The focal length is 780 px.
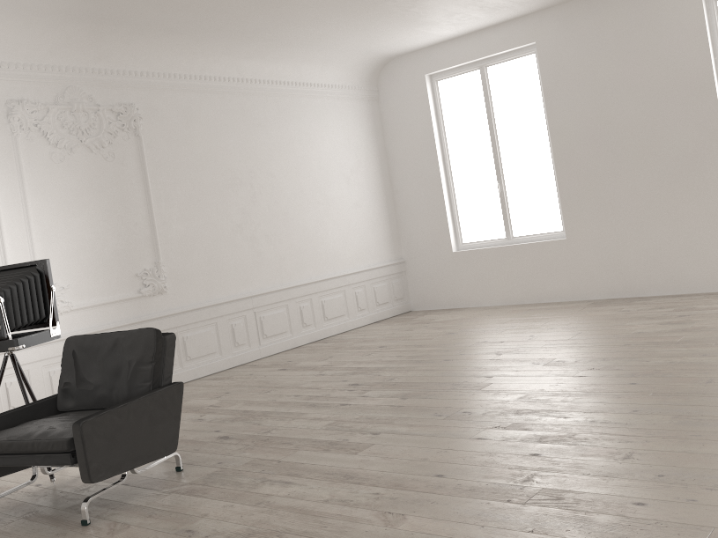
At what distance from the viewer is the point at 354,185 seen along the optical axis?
11216 millimetres

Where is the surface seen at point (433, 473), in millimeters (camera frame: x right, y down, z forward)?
(404, 1120, 4360)

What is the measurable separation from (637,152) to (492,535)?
7281mm

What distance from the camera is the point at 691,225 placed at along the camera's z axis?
938cm

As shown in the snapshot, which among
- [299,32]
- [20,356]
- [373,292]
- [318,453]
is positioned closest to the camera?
[318,453]

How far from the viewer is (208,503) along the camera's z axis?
4.41m

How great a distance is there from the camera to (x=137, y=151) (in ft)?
27.3

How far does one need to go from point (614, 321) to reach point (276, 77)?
516 centimetres

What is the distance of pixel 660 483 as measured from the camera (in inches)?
147

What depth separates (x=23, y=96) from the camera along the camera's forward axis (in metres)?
7.32

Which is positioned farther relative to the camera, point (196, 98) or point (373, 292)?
point (373, 292)

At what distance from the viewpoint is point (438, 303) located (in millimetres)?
11719

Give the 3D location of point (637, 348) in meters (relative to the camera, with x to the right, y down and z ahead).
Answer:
(2.39, 0.68, 6.83)

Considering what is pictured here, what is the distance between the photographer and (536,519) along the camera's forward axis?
353 centimetres

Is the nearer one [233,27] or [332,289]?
[233,27]

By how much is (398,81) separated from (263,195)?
10.4 feet

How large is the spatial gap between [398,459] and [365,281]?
21.5 feet

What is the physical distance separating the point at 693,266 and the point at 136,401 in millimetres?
7191

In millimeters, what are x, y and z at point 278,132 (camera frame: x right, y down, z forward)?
(-1048, -1785, 10070)

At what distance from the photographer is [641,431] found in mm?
4548

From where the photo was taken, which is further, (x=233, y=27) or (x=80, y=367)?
(x=233, y=27)

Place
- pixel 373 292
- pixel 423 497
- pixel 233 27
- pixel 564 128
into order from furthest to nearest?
1. pixel 373 292
2. pixel 564 128
3. pixel 233 27
4. pixel 423 497

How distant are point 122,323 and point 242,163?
2634mm
